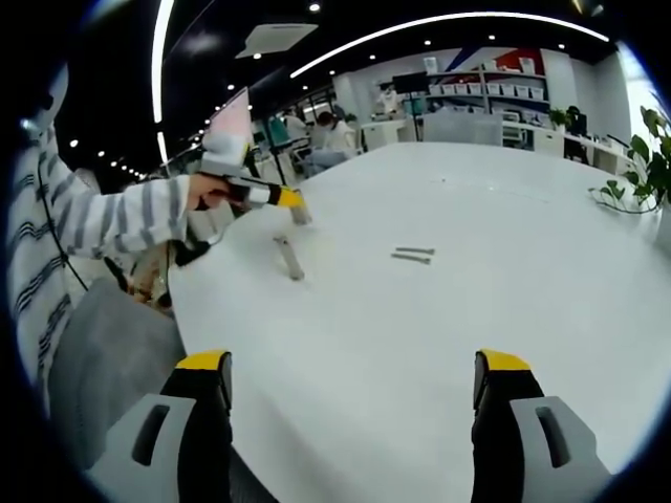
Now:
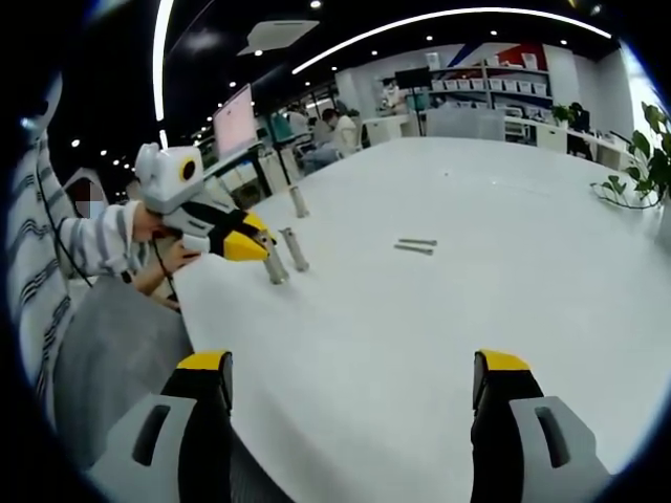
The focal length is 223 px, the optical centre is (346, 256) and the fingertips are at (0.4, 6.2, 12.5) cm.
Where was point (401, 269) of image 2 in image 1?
[399, 277]
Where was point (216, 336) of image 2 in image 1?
[210, 339]
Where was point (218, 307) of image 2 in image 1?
[212, 312]
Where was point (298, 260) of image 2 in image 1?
[293, 269]
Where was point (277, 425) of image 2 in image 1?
[275, 427]
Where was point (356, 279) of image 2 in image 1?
[353, 288]
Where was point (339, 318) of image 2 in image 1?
[335, 326]
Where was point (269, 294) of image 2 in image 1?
[266, 299]
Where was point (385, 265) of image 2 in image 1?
[382, 273]
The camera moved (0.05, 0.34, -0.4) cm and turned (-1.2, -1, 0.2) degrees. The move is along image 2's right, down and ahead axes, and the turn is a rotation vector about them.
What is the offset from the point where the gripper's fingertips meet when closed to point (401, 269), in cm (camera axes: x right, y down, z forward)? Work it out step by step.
In image 1: (399, 277)
Lens distortion: small
Corrected for the turn = (399, 277) rotated by (1.2, 1, -0.2) degrees = (403, 272)
Shift in y = 272 - 269 = 3 px, too small to triangulate
Depth ~ 25.6 cm
Right of the camera ~ 6.5 cm
Down from the camera ~ 1.5 cm
From the fingertips = (right, down, depth) - fingertips = (6.5, 1.5, 25.6) - (0.4, 6.2, 12.5) = (6.1, -4.7, 13.1) cm
Would closing now pinch that exact spot? no
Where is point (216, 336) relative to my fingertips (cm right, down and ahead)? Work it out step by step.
In image 1: (210, 339)
Lens distortion: too large to triangulate
Depth ~ 23.6 cm
Right of the camera ~ -16.5 cm
Down from the camera ~ 10.2 cm
From the fingertips = (right, down, depth) - fingertips = (-16.5, 10.2, 23.6) - (0.4, 6.2, 12.5) = (-16.9, 4.0, 11.1) cm
Would closing now pinch that exact spot? no
